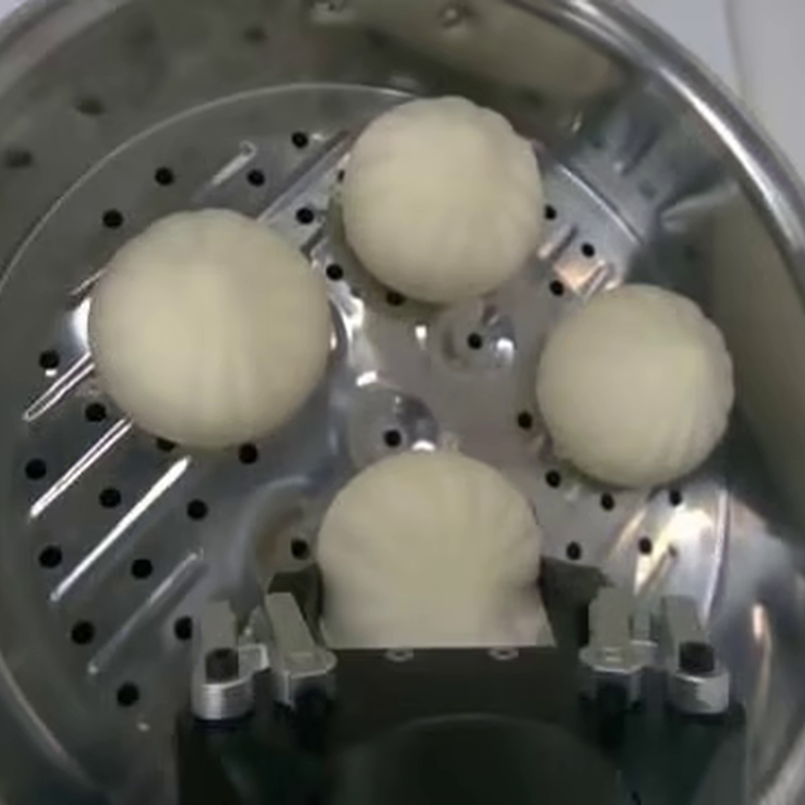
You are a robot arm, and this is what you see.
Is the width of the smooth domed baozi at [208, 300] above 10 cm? no
